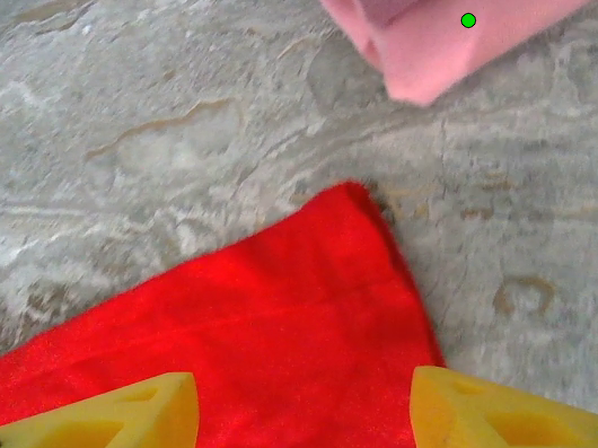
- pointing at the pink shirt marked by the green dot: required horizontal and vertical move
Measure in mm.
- 36 mm to the right / 71 mm up
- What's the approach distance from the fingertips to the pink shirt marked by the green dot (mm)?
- about 36 mm
